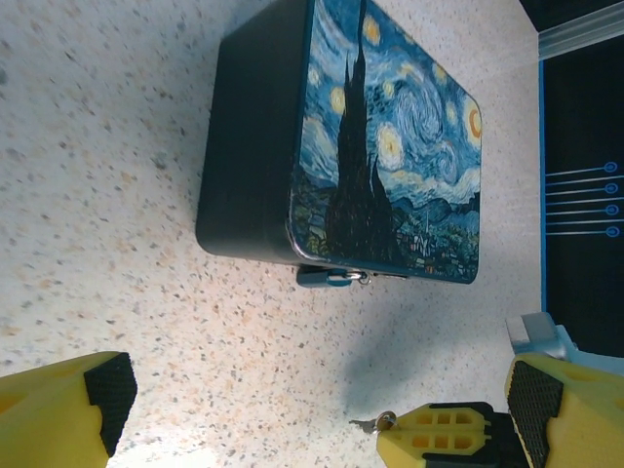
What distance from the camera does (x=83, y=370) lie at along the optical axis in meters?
0.077

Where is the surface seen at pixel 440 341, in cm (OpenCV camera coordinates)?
(12.5, 10.6, 36.9)

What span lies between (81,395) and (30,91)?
0.424 ft

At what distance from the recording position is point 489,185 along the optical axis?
1.563ft

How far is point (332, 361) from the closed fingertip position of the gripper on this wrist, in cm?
17.5

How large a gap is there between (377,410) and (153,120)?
256 mm

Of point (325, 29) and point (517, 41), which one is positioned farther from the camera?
point (517, 41)

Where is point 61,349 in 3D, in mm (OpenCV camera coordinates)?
(-99, 46, 149)

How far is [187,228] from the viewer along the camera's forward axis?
189mm

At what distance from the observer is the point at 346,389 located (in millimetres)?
268

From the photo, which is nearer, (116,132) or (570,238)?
(116,132)

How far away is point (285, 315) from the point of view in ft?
0.760

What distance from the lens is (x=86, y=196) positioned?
0.158m

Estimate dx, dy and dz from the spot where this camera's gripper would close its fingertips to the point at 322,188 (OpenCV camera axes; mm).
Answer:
(3, -52, 58)

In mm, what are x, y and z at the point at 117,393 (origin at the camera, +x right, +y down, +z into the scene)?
(-45, 37, 87)

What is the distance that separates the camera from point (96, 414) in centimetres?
8.0

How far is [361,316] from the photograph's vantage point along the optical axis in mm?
284

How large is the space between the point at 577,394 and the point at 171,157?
178mm

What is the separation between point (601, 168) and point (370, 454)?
2.120 feet

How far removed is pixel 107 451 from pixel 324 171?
0.368 ft

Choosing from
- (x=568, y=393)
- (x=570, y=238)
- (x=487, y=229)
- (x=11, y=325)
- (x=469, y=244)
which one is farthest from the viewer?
(x=570, y=238)

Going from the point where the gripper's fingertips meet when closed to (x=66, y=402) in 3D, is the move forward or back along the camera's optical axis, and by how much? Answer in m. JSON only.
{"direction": "back", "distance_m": 0.023}

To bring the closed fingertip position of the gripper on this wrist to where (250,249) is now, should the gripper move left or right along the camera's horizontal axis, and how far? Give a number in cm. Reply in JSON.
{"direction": "left", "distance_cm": 2.8}

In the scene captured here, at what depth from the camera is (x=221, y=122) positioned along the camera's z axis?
0.189 meters

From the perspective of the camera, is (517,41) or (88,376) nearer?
(88,376)

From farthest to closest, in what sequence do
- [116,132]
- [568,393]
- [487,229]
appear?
[487,229] → [116,132] → [568,393]

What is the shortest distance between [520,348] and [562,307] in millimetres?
582
